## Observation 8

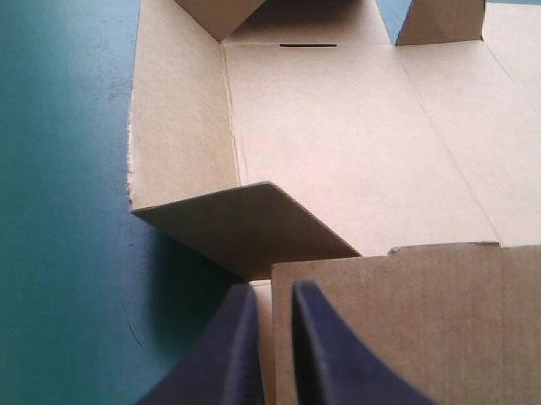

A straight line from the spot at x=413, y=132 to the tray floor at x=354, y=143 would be 57 millimetres long.
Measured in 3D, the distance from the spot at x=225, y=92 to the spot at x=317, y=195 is 146 millimetres.
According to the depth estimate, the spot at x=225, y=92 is 451 millimetres from the camera.
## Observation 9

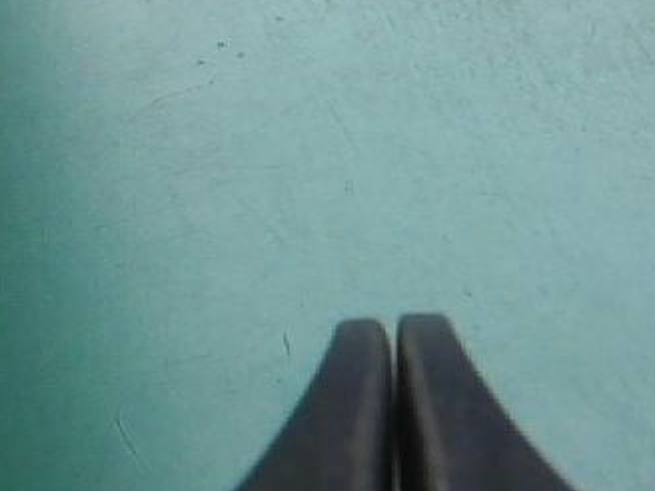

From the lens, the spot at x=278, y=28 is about 422 millimetres away.
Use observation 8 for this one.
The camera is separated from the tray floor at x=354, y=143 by 414 millimetres.
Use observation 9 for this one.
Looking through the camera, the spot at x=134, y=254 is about 346 millimetres away.
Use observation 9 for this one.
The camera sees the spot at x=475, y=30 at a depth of 422 millimetres.
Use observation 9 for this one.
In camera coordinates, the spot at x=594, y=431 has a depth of 305 millimetres.
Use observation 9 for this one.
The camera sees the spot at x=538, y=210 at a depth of 359 millimetres.
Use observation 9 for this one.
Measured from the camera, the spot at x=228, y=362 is 320 millimetres away.
